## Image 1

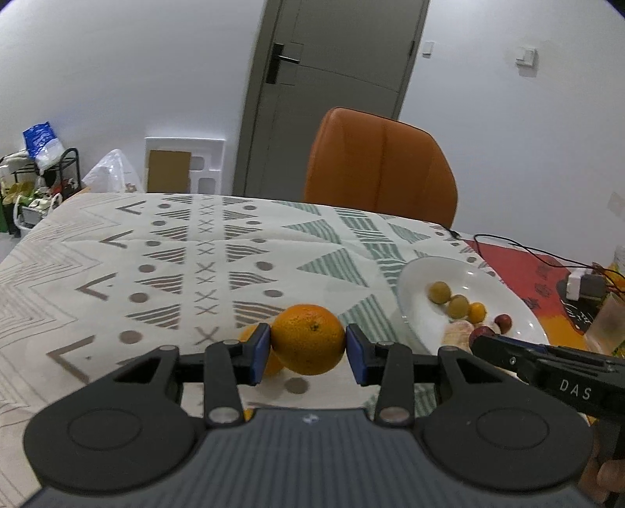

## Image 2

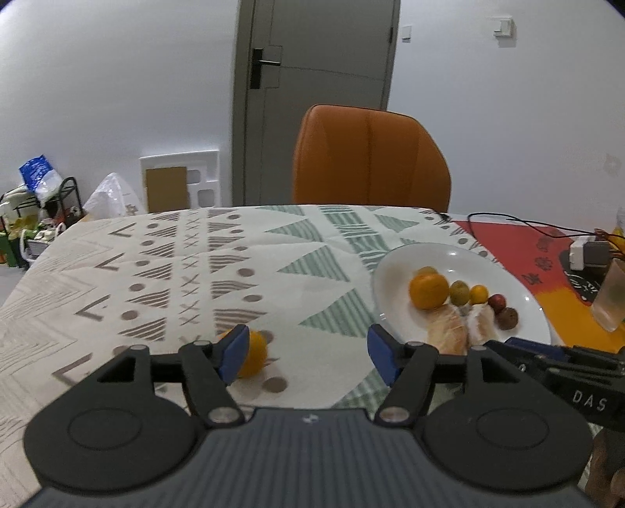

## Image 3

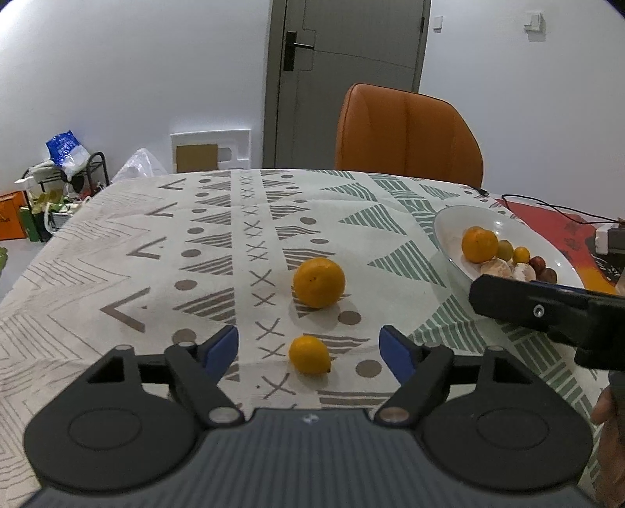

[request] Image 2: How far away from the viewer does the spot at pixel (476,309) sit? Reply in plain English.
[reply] It's about 26.8 centimeters away.
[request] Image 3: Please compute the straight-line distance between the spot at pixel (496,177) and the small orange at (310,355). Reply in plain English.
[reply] About 120.3 centimeters, straight-line.
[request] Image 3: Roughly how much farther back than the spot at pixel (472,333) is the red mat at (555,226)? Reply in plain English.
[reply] The red mat at (555,226) sits 24.2 centimeters further back.
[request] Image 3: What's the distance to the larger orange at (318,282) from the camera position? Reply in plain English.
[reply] Roughly 21.1 centimeters.
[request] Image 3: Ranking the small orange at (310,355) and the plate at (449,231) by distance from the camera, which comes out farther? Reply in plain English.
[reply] The plate, I'd say.
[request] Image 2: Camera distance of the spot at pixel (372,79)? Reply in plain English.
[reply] Approximately 141.6 centimeters.
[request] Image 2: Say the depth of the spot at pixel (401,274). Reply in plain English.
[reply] It's about 30.8 centimeters away.
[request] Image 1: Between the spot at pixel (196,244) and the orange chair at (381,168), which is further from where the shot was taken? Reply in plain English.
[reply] The orange chair at (381,168) lies farther out.
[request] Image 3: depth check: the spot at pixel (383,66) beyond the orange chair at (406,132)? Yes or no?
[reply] Yes
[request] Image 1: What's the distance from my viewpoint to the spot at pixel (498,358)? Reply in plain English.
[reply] The depth is 15.2 centimeters.
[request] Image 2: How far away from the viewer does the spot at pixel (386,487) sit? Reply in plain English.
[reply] It's 3.8 centimeters away.
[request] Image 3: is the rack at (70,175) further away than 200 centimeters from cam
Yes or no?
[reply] No
